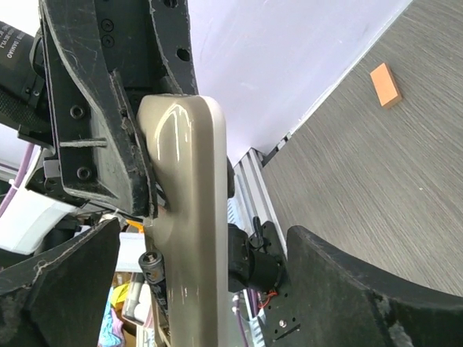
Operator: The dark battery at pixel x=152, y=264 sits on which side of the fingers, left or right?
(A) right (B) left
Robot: B
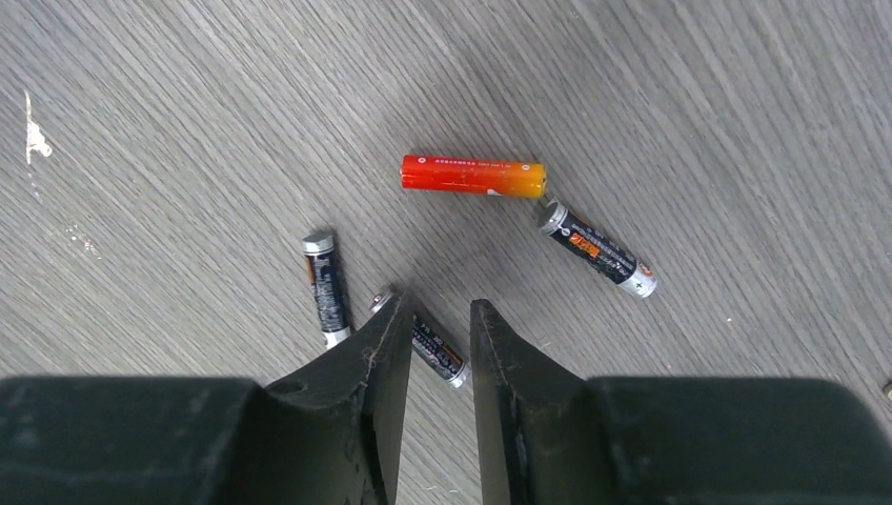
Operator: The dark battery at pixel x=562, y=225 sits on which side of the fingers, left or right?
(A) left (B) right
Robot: B
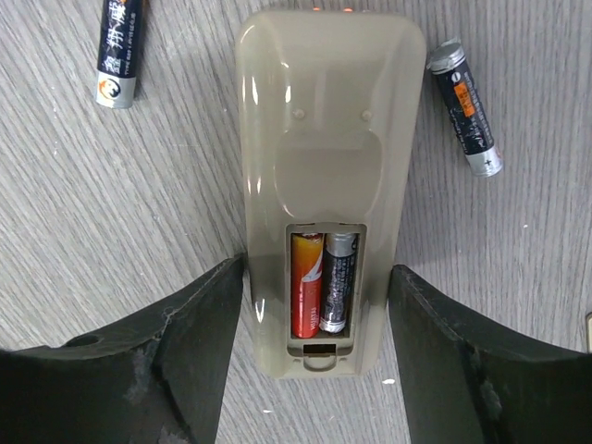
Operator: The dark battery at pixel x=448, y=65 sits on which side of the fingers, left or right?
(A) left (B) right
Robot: B
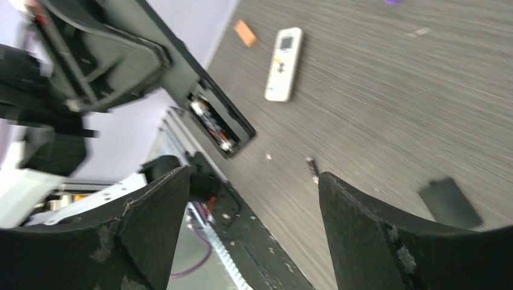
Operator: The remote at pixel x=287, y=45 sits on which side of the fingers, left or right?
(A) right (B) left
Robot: A
